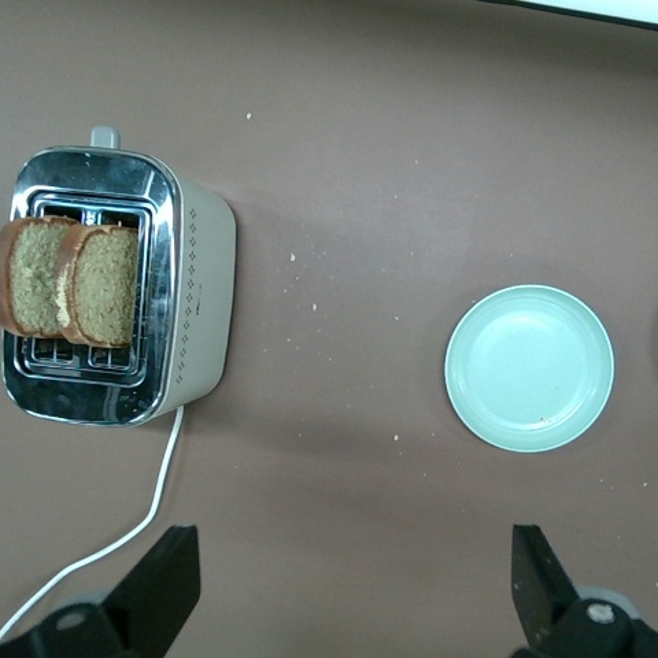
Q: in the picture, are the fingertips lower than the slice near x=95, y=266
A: yes
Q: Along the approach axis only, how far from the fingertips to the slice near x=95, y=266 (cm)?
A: 28.8
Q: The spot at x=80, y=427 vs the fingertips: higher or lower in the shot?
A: higher
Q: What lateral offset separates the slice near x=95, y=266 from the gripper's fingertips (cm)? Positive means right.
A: -23.9
